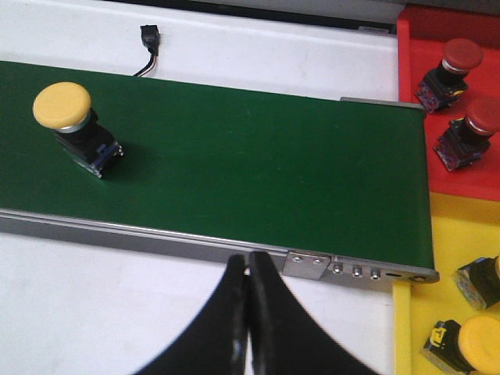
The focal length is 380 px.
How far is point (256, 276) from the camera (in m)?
0.096
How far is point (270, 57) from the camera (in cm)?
47.5
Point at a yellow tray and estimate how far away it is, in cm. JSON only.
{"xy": [466, 223], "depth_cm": 37.3}
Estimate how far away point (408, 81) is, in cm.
41.6
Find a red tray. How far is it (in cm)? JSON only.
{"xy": [424, 27], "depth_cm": 47.0}
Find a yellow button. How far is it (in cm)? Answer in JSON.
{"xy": [61, 105], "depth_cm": 25.6}
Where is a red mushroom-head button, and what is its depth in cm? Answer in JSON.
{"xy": [462, 55], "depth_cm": 37.1}
